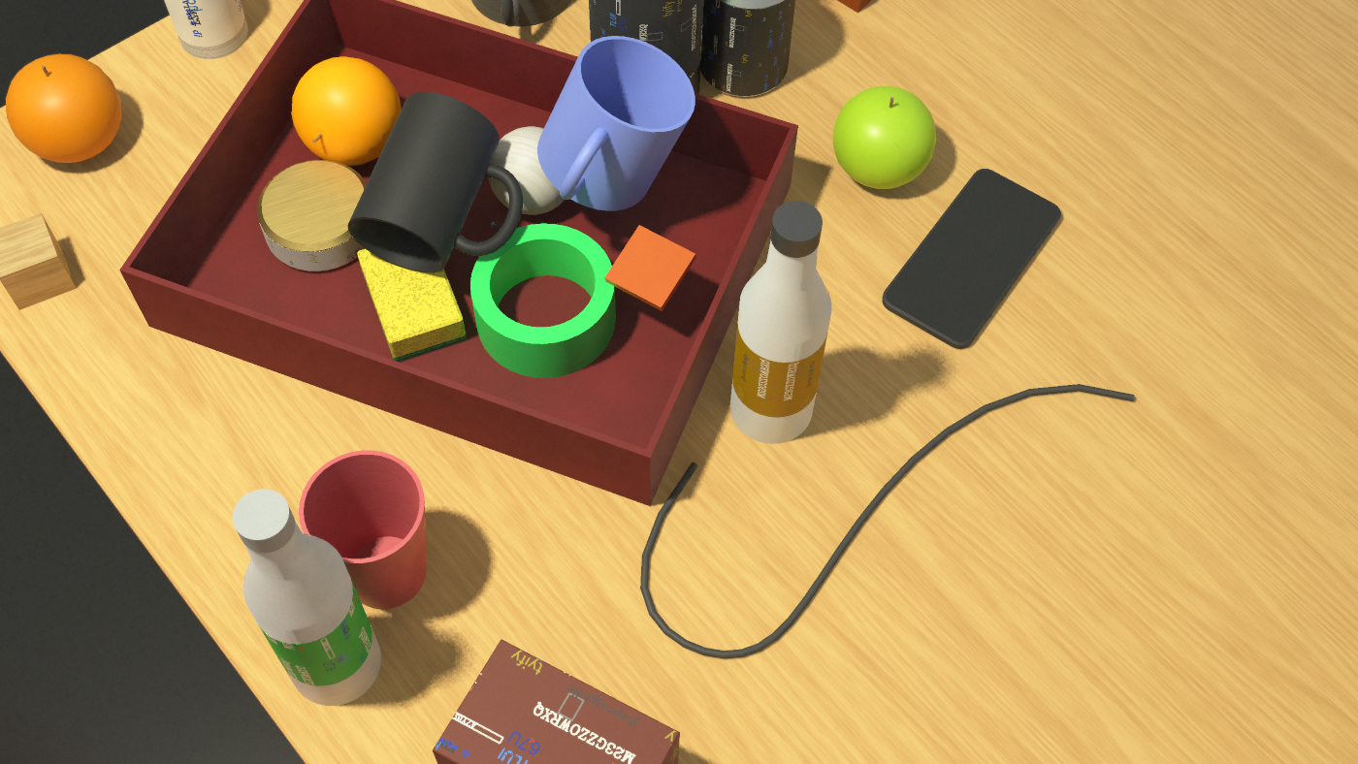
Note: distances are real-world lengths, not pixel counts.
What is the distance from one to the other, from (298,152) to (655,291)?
333mm

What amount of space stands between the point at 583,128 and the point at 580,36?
23.8 cm

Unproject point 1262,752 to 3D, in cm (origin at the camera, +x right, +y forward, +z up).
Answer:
(37.9, 101.9, -24.1)

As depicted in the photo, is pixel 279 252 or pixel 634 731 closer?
pixel 634 731

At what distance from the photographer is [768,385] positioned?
105.4 centimetres

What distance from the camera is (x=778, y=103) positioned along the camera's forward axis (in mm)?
1281

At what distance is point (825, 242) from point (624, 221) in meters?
0.157

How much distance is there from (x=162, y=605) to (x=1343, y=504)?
128.3 cm

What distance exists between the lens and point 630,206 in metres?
1.223

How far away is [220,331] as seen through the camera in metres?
1.123

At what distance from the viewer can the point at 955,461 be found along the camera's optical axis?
3.677 ft

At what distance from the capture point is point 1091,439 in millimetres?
1131

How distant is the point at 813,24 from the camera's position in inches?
52.11

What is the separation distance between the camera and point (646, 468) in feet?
3.444

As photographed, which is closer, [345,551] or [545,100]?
[345,551]

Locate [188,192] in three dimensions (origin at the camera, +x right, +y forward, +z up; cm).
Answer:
(-35.8, 114.6, 13.8)

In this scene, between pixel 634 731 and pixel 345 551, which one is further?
pixel 345 551
